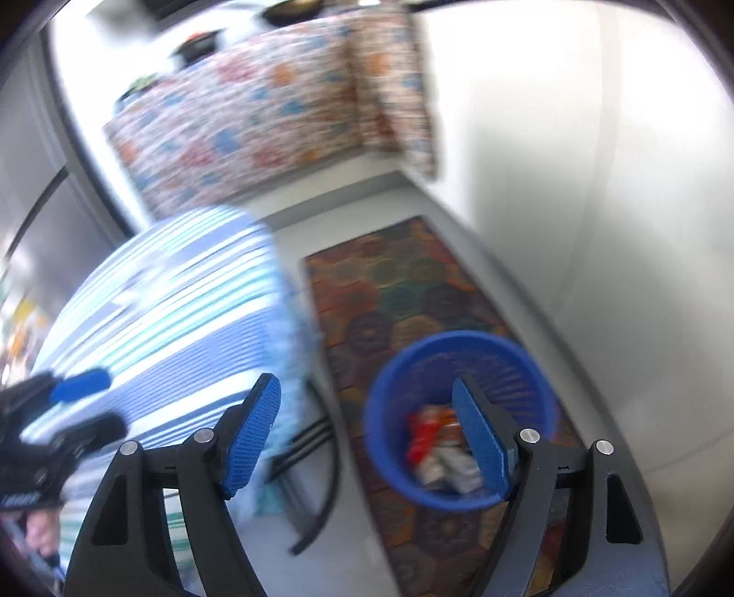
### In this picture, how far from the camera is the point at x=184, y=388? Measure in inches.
7 inches

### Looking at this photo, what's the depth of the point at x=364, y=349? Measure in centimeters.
70 centimeters

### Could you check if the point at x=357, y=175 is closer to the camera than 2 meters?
yes

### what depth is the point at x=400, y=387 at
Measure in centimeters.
43 centimeters

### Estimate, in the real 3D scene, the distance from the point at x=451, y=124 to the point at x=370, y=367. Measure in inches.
25 inches

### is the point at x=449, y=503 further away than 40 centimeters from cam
no

